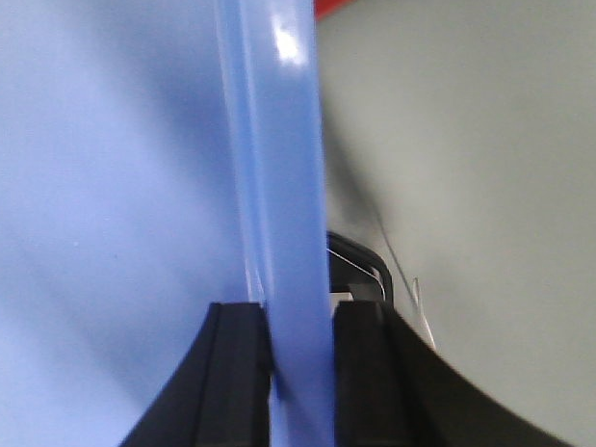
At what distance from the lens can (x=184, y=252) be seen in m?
0.176

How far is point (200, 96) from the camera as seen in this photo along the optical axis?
0.155 m

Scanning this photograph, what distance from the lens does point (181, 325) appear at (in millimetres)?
188

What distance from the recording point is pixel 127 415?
0.200 meters

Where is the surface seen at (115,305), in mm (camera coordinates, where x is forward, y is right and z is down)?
(178, -68, 30)

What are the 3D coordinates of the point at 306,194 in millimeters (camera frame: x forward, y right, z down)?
(92, 2, -6)

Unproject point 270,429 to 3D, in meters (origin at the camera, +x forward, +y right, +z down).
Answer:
(0.097, -0.006, 0.041)

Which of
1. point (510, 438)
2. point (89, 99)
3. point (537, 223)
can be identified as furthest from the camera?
point (537, 223)

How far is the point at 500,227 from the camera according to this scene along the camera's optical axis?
93.5 centimetres

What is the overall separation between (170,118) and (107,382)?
0.110m

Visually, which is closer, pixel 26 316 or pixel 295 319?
pixel 295 319

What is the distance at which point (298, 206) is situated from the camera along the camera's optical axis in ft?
0.305

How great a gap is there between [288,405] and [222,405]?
0.086 feet

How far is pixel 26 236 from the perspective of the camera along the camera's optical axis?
17.3 centimetres

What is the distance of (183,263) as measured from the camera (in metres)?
0.178

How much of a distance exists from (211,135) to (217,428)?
0.109 meters

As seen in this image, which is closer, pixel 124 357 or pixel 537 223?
pixel 124 357

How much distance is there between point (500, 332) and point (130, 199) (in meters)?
0.957

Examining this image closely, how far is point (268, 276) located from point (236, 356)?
17mm

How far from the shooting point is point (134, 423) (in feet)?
0.665

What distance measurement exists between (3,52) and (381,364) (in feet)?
0.508

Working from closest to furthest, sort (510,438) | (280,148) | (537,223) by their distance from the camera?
(510,438)
(280,148)
(537,223)

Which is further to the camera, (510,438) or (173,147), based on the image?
(173,147)
